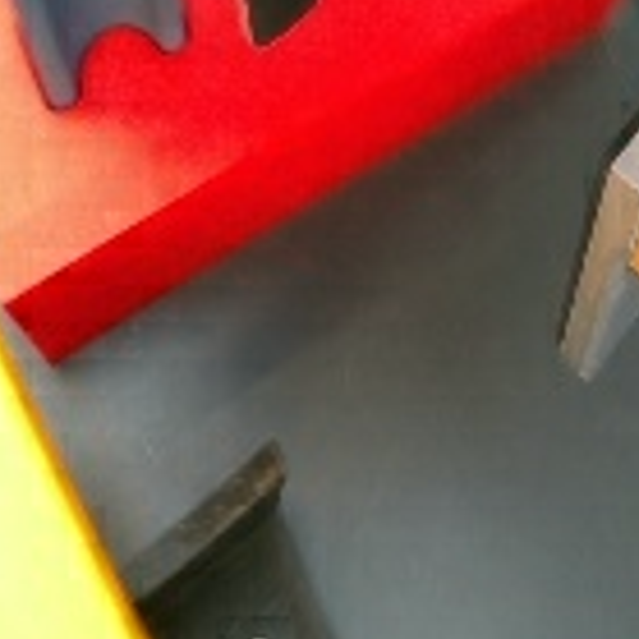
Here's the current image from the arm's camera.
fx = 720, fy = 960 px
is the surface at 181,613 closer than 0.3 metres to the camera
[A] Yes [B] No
A
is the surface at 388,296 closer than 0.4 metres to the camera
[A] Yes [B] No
A
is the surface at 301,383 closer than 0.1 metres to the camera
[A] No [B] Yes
A
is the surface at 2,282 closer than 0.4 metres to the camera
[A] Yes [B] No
A
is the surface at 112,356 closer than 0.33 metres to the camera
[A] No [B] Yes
B
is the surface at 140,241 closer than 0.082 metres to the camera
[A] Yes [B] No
B
